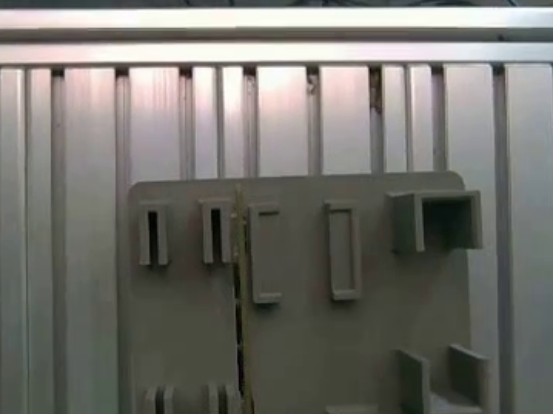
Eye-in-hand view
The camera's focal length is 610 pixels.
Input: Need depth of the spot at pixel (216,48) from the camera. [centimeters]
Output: 38.0
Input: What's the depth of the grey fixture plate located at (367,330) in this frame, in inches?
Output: 14.9
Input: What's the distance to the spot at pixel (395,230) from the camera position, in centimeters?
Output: 37.5
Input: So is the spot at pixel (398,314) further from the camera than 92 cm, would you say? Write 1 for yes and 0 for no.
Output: 0
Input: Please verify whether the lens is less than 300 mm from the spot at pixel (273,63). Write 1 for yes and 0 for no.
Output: 0
